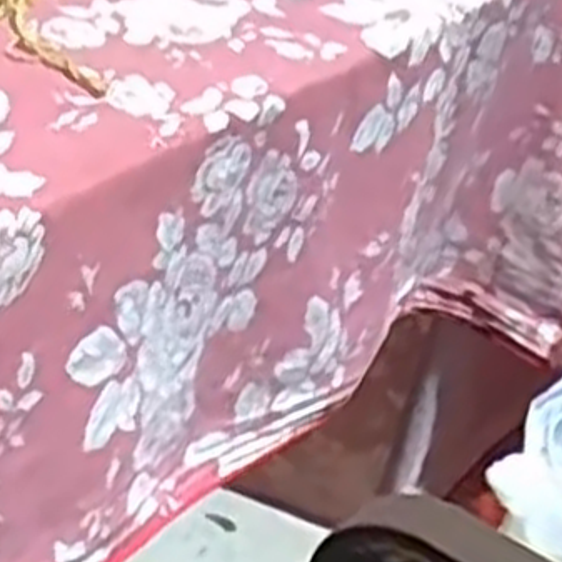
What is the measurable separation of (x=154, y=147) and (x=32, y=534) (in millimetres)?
181

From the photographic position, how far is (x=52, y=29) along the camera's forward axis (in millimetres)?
602

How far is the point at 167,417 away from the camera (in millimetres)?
602

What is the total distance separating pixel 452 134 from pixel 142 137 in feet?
0.946

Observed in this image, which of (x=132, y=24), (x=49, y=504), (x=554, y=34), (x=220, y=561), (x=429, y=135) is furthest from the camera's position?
(x=220, y=561)

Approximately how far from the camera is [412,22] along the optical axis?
655 millimetres

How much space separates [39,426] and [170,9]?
24.8cm

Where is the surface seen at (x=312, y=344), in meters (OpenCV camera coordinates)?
(0.017, 0.035, 0.681)

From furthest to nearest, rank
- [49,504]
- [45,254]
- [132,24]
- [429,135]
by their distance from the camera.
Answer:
[429,135] → [132,24] → [49,504] → [45,254]

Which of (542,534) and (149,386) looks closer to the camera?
(149,386)

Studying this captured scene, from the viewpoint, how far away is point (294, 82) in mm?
578

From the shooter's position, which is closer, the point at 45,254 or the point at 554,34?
the point at 45,254

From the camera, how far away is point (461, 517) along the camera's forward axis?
1.767 feet

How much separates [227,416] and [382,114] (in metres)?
0.181

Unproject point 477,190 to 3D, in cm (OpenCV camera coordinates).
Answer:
(13.3, -6.1, 83.7)

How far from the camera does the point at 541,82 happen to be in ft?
2.642

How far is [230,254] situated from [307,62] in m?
0.102

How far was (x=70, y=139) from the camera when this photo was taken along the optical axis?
51.4 cm

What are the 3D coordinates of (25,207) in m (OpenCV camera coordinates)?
(-0.097, -0.028, 0.463)

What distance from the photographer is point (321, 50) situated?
613mm

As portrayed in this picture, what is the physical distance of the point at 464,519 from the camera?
0.538 meters

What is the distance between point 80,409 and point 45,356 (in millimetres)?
39
